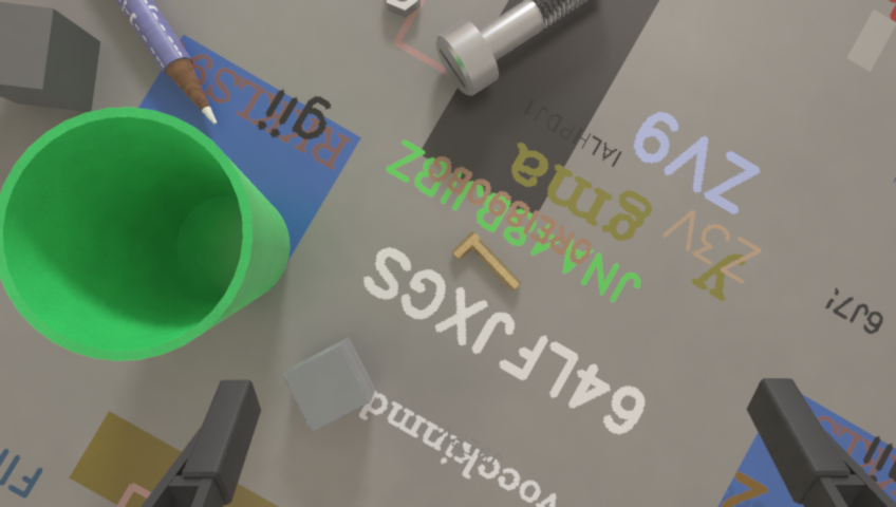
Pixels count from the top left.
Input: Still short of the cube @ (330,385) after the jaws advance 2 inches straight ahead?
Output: yes
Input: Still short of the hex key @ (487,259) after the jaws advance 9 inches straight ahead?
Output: no
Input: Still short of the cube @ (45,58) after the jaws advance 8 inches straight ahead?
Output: no
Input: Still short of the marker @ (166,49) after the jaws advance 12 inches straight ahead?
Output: no
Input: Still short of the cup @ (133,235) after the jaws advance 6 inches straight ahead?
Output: no
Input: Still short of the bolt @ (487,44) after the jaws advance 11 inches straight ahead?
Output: no
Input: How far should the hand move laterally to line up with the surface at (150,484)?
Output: 5.9 inches left
